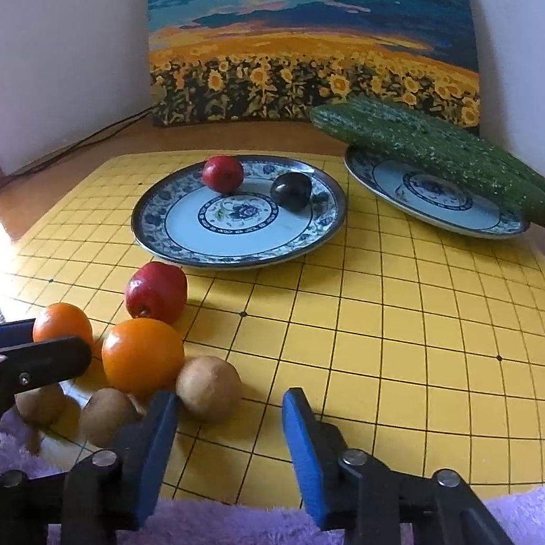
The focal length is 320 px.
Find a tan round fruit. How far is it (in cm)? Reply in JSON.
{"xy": [209, 386], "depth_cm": 11.5}
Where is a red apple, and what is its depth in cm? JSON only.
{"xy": [156, 289], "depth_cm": 14.5}
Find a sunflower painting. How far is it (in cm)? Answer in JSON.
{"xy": [273, 41], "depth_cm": 32.1}
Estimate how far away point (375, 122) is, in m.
0.218
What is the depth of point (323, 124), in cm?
24.6
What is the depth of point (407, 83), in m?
0.305
